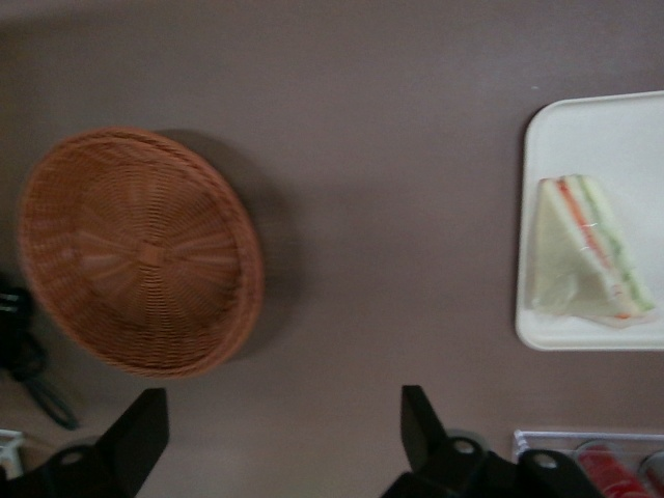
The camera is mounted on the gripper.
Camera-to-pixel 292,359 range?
51.7cm
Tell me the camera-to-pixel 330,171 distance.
43.8cm
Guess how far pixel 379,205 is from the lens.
44.2cm
